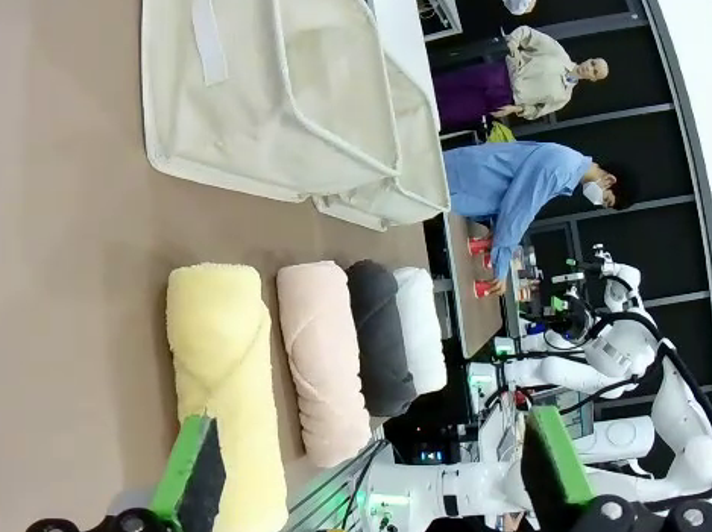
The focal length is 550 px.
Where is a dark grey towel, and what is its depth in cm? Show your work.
Pixel: (387, 381)
Edges: (366, 259), (393, 416)
Size in the image = √((393 - 366)² + (416 - 259)²) = 159 px
Physical size ≈ 21.3 cm
Depth = focal length · physical size / size in the image = 550 · 21.3 / 159 = 73.7 cm
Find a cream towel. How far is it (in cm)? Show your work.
Pixel: (313, 294)
Edges: (306, 265), (343, 459)
Size in the image = √((343 - 306)² + (459 - 265)²) = 197 px
Physical size ≈ 20.7 cm
Depth = focal length · physical size / size in the image = 550 · 20.7 / 197 = 57.8 cm
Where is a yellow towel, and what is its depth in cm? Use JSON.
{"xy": [219, 323], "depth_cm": 38.7}
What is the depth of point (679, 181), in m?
3.979
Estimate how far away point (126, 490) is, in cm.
34.0
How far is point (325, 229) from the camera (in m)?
0.736
